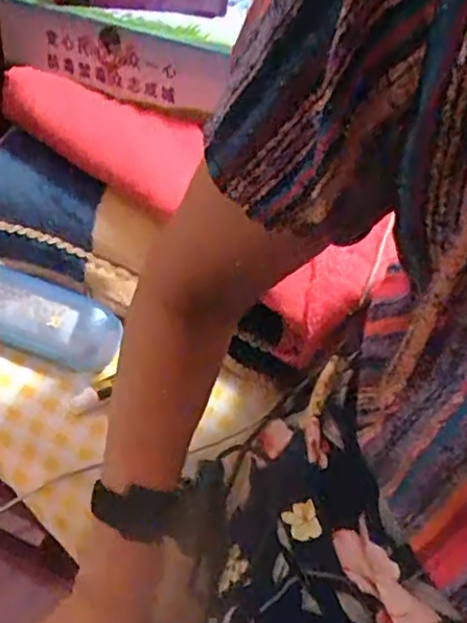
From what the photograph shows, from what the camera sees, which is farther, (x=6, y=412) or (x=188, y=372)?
(x=6, y=412)

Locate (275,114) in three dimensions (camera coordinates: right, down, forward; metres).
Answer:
(0.015, -0.076, 0.263)

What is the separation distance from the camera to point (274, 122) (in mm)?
266

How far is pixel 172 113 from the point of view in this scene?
21.17 inches

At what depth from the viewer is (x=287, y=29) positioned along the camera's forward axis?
239 millimetres

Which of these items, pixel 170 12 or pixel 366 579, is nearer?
pixel 366 579

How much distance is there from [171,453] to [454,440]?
0.682 ft

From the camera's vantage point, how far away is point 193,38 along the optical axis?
1.726 feet

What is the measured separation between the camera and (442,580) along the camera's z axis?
338mm

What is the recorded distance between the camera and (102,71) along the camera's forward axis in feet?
1.810

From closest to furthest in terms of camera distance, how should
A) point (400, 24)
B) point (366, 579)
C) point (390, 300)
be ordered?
point (400, 24) < point (366, 579) < point (390, 300)

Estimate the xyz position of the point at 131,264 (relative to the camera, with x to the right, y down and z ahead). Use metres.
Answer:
(-0.087, -0.038, 0.543)

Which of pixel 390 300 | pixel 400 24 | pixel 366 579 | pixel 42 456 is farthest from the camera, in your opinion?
pixel 42 456

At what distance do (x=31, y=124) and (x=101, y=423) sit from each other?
253 mm

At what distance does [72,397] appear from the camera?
1.720ft

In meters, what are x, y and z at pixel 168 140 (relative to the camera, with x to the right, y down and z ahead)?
(-0.054, -0.137, 0.535)

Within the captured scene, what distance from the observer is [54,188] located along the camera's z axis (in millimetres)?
531

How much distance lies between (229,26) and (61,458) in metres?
0.378

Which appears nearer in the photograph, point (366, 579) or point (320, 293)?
point (366, 579)

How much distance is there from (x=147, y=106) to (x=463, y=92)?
383 mm

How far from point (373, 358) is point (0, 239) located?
0.343 m

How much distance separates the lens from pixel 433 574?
13.47 inches

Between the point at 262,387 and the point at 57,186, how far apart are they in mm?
242
